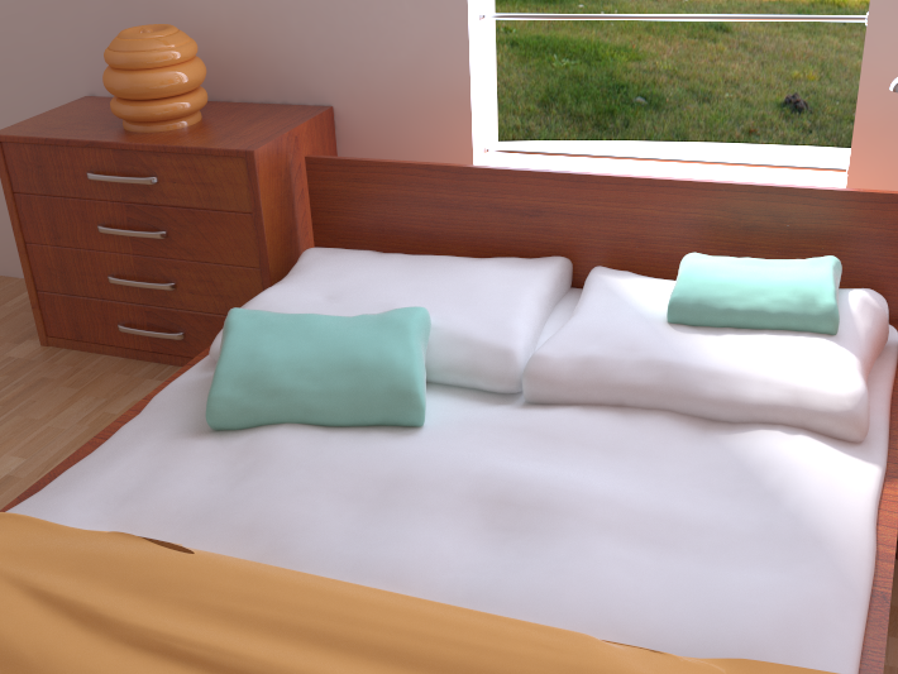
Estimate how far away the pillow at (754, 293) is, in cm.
221.8
